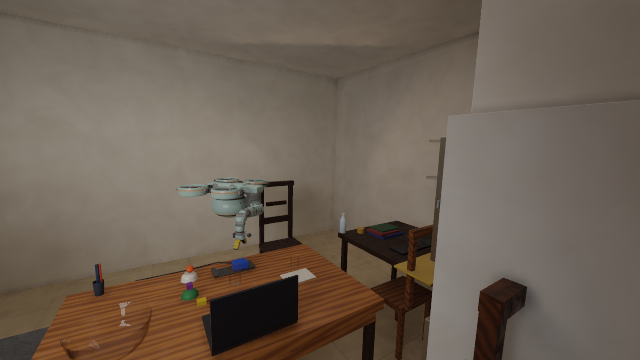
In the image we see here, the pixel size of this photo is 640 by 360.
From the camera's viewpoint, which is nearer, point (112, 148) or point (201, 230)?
point (112, 148)

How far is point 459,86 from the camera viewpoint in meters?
2.985

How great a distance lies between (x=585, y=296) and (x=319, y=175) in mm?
4409

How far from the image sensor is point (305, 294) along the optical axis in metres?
1.668

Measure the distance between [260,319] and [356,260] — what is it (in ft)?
9.230

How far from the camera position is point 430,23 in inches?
103.62

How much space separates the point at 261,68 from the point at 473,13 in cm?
292.9

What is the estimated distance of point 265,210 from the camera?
444.9cm

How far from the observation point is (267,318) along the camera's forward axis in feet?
4.239

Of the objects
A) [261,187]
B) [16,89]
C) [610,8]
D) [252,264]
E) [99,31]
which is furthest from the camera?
[99,31]

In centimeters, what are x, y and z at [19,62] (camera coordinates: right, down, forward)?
(-319.1, -124.8, 271.4)

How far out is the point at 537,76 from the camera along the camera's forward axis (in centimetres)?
71.2

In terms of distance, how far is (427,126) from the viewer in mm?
3361

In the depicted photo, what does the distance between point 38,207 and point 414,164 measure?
181.90 inches

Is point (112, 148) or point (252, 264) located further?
point (112, 148)

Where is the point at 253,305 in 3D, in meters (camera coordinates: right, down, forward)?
(-0.323, 0.609, 1.240)

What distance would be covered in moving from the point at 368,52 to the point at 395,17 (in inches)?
38.64

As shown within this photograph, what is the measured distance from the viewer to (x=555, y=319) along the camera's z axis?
670mm

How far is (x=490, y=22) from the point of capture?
2.629 ft

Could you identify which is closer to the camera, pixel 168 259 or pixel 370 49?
pixel 370 49

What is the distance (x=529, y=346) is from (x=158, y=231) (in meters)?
4.083

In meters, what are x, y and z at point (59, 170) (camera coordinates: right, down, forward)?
(-3.043, -0.111, 2.986)

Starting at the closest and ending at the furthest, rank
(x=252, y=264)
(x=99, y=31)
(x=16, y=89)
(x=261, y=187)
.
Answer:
(x=252, y=264)
(x=261, y=187)
(x=16, y=89)
(x=99, y=31)
